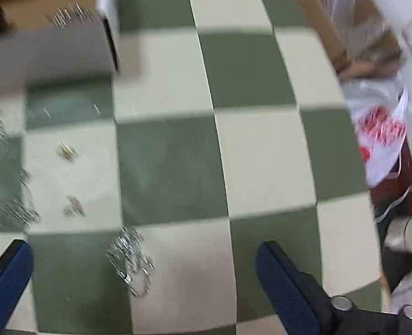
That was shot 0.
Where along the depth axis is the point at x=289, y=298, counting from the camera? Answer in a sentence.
The scene depth at the point at x=289, y=298 is 85 millimeters.

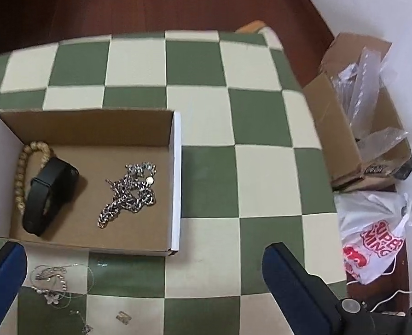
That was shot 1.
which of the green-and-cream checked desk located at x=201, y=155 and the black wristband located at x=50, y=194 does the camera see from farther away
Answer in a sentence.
Between the black wristband located at x=50, y=194 and the green-and-cream checked desk located at x=201, y=155, the one that lies farther from the camera is the green-and-cream checked desk.

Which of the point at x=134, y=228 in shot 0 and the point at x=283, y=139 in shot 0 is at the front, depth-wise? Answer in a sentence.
For the point at x=134, y=228 in shot 0 versus the point at x=283, y=139 in shot 0, closer to the camera is the point at x=134, y=228 in shot 0.

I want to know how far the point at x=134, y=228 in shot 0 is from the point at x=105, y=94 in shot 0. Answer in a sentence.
In the real scene, the point at x=134, y=228 in shot 0 and the point at x=105, y=94 in shot 0 are separated by 102 millimeters, point to point.

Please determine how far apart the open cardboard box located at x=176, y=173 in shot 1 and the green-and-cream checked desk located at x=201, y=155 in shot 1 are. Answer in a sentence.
A string stretched from the open cardboard box located at x=176, y=173 in shot 1 to the green-and-cream checked desk located at x=201, y=155 in shot 1 would measure 88 millimeters.

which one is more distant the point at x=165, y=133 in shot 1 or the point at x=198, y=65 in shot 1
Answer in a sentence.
Seen from the camera, of the point at x=165, y=133 in shot 1 and the point at x=198, y=65 in shot 1 the further one is the point at x=198, y=65 in shot 1.

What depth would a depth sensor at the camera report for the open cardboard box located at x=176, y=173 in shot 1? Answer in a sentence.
The distance from the camera to the open cardboard box located at x=176, y=173 in shot 1 is 214 millimeters.

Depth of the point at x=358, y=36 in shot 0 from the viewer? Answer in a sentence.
Relative to the camera, the point at x=358, y=36 in shot 0 sits at a depth of 634 millimeters.

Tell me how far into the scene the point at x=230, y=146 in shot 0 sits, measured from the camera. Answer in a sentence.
The distance between the lens and the point at x=230, y=146 in shot 0 is 207 millimeters.

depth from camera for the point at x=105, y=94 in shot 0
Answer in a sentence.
The distance between the lens and the point at x=105, y=94 in shot 0 is 200 millimeters.

